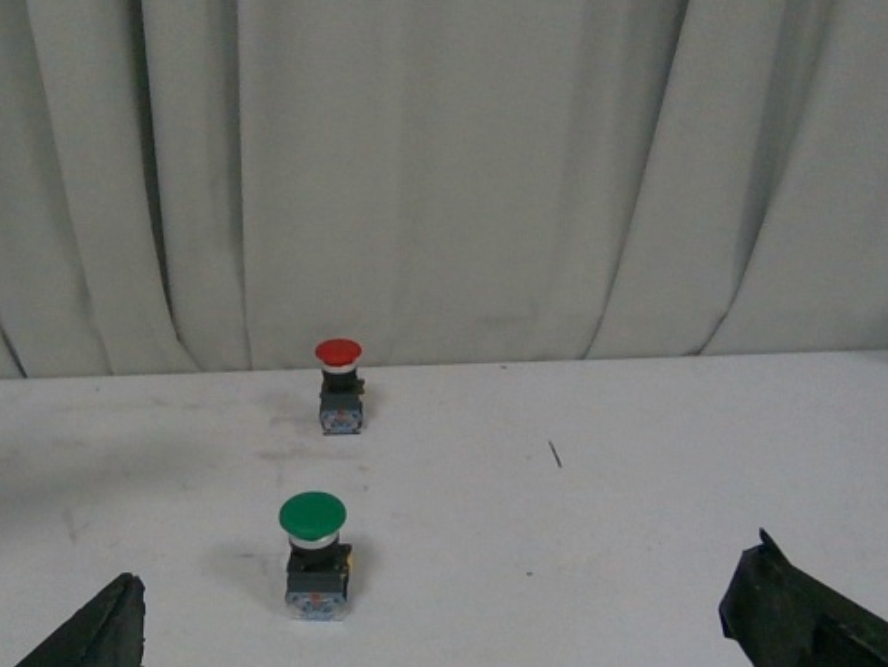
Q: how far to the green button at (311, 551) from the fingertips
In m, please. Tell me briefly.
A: About 0.321m from the green button at (311, 551).
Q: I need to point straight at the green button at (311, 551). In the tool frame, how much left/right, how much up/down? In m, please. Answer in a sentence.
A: Shift 0.033m to the left and 0.206m down.
